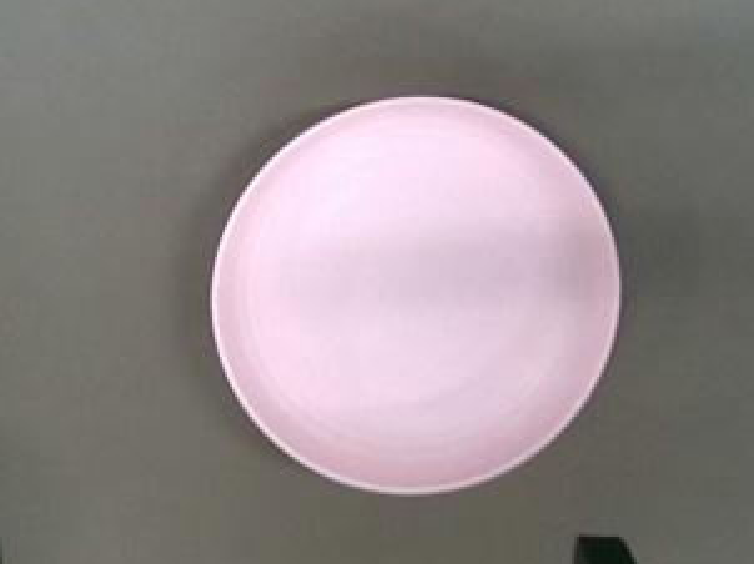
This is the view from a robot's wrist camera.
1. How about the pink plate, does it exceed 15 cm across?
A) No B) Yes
B)
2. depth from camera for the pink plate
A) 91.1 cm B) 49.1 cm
B)
